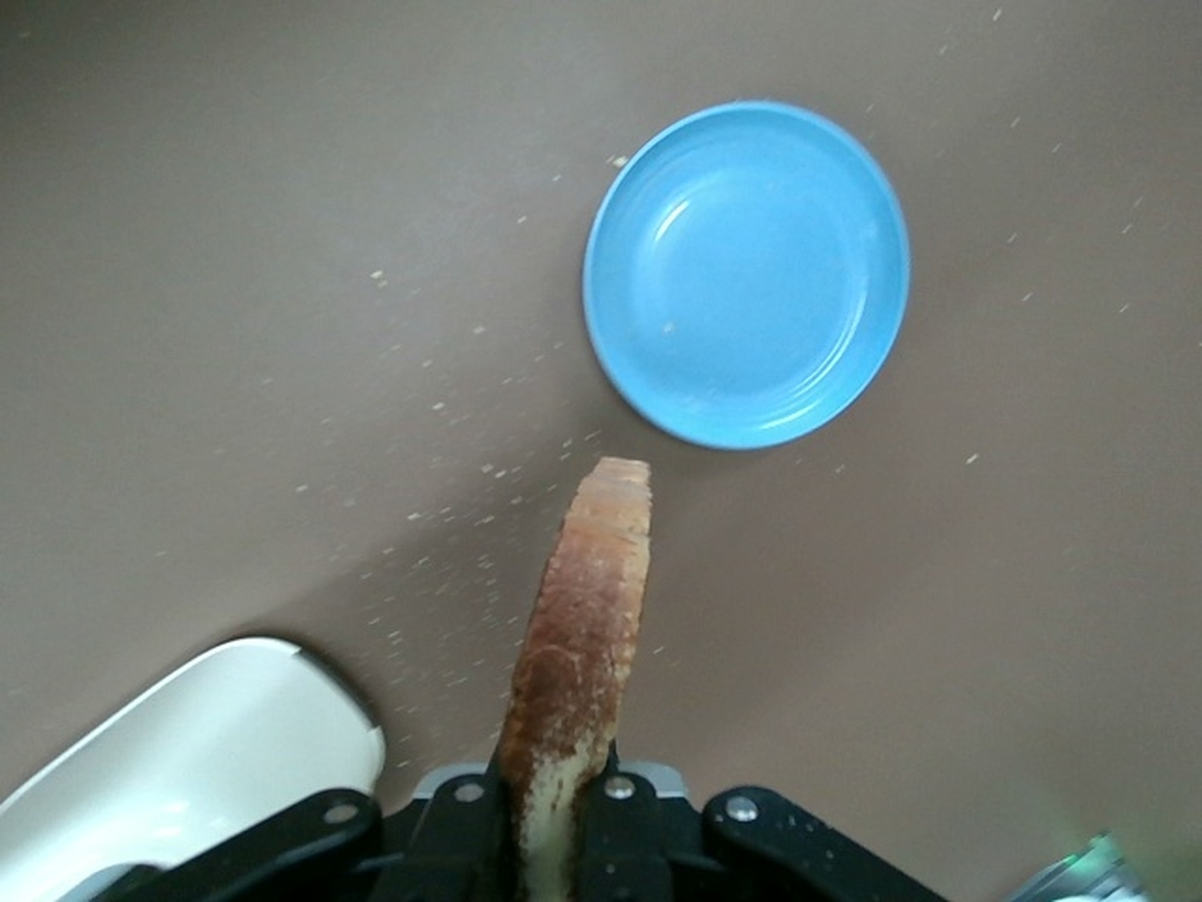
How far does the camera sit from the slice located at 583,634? Approx. 12.2 cm
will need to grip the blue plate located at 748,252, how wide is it Approx. 19.8 cm
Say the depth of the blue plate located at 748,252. Approx. 44.1 cm
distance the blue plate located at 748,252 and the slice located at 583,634 Approx. 36.6 cm
